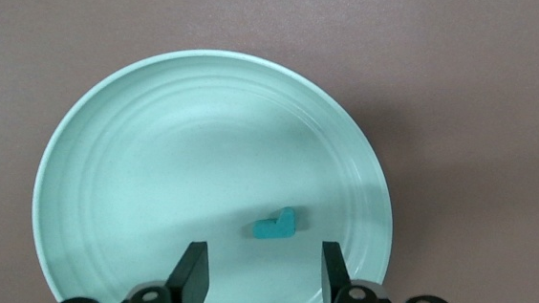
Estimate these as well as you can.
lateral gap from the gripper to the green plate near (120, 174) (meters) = 0.089 to the left
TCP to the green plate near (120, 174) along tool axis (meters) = 0.059
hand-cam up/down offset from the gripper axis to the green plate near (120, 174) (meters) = 0.025 up
